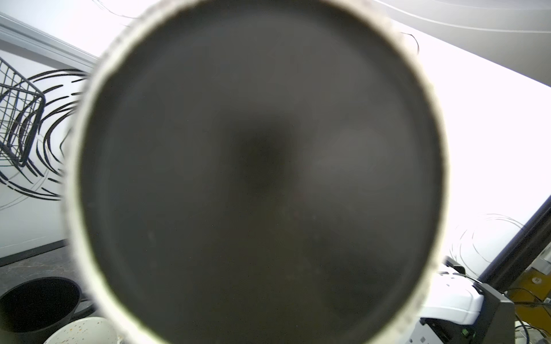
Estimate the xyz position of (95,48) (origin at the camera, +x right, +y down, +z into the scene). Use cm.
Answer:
(-34.0, -22.6, 36.8)

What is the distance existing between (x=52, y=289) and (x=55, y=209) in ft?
0.733

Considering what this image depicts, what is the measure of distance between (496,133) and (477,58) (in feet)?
0.679

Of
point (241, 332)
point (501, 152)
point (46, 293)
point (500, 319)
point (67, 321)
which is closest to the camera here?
point (241, 332)

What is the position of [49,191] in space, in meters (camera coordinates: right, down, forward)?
(-0.502, 0.033, 0.429)

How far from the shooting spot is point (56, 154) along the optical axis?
0.412 m

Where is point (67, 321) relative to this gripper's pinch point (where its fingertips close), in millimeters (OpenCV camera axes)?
(-317, 160, 202)

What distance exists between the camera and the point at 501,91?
0.537 meters

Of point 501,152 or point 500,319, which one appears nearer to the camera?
point 500,319

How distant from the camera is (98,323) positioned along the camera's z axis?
31.6 cm

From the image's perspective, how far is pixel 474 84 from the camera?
0.547 m

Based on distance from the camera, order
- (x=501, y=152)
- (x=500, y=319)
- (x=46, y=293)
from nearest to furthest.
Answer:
(x=500, y=319) → (x=46, y=293) → (x=501, y=152)

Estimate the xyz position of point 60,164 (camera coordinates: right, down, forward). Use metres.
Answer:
(-0.471, -0.022, 0.425)

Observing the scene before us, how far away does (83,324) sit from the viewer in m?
0.307

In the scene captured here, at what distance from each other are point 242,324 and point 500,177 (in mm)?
801

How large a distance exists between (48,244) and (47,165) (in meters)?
0.204

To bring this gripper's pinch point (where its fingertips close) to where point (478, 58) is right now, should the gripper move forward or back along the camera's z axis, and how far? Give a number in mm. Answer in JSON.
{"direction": "forward", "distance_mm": 450}

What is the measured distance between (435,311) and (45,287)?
1.995 ft

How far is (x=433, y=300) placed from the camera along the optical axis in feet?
0.878

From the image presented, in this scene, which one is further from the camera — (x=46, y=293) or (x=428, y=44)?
(x=428, y=44)

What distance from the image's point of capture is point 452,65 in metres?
0.553

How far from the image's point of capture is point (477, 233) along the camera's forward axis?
0.555 metres

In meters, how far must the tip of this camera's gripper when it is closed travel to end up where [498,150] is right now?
0.779

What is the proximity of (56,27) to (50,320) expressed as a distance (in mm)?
457

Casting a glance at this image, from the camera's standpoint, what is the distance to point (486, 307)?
10.26 inches

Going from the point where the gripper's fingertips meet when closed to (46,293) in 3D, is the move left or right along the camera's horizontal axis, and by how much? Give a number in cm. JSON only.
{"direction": "left", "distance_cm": 37.8}

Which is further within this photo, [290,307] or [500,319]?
[500,319]
